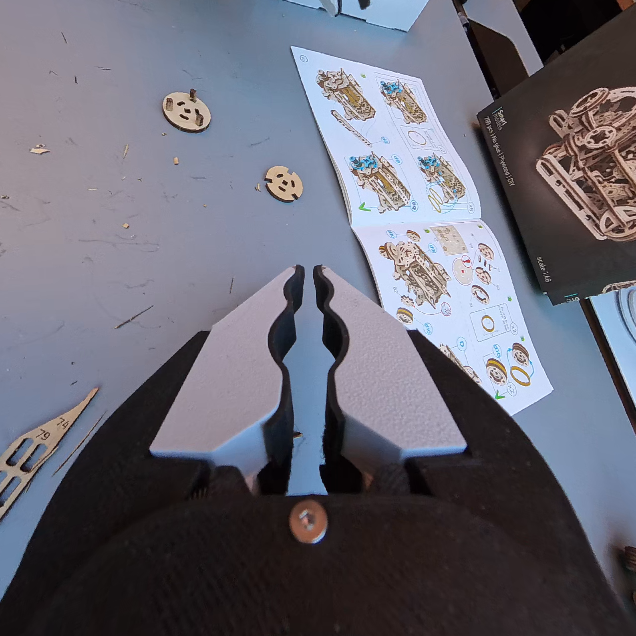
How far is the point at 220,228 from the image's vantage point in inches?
6.81

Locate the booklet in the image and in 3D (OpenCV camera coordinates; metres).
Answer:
(408, 204), at (0.067, -0.087, 0.238)

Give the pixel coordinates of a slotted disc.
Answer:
[283, 183]

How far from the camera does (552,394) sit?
0.263 metres

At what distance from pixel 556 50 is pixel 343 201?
2285 millimetres

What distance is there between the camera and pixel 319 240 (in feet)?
0.658

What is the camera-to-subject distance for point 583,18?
4.161 feet

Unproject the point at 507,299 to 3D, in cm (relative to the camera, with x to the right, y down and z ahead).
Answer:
(15.3, -1.7, 26.4)

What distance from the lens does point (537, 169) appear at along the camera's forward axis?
27.5cm

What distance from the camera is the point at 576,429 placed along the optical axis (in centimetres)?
26.5

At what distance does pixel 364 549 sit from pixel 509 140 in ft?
1.164

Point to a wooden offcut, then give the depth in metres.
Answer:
(29, 453), 0.116 metres

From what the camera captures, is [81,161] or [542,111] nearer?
[81,161]

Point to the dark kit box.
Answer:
(616,183)

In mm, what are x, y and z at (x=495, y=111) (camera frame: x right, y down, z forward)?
(169, -199, 297)

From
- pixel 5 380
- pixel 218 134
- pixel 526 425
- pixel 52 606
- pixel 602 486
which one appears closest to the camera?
pixel 52 606

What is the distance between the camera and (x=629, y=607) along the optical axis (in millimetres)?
238

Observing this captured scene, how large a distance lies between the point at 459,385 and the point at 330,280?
5.8cm

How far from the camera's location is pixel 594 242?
0.819 ft

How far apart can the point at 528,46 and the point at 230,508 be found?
67.6cm

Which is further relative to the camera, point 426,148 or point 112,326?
point 426,148
